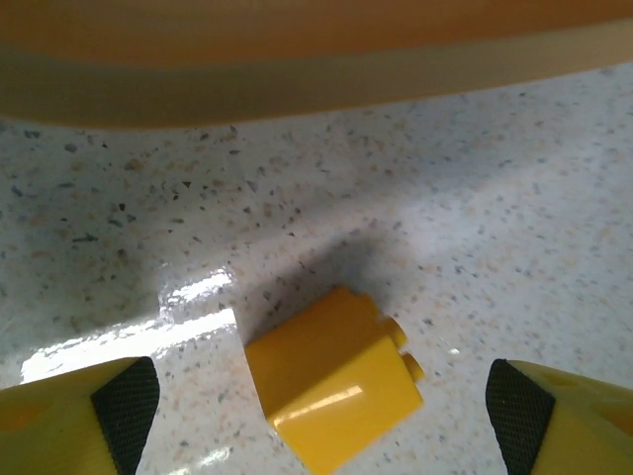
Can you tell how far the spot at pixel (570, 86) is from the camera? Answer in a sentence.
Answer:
In camera coordinates, the spot at pixel (570, 86) has a depth of 0.135 metres.
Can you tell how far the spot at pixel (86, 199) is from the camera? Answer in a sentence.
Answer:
In camera coordinates, the spot at pixel (86, 199) has a depth of 0.094 metres.
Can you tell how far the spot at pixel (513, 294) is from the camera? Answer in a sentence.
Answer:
In camera coordinates, the spot at pixel (513, 294) has a depth of 0.160 metres.
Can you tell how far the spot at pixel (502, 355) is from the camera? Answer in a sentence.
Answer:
In camera coordinates, the spot at pixel (502, 355) has a depth of 0.170 metres.
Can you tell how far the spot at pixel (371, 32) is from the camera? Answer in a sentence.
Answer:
In camera coordinates, the spot at pixel (371, 32) has a depth of 0.101 metres.
